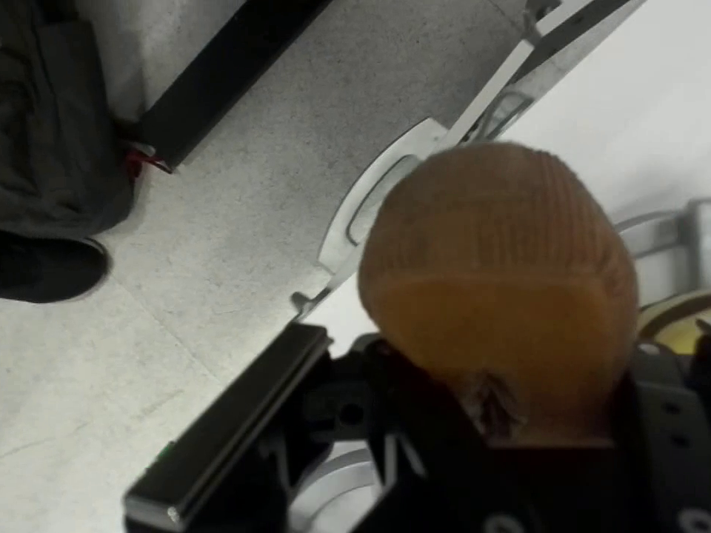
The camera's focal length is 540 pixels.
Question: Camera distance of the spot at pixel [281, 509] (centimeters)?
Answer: 8.6

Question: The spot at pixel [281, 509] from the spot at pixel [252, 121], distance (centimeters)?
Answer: 66.6

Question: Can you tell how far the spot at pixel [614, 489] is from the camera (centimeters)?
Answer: 8.2

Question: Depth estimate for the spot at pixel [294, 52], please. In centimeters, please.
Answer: 67.4

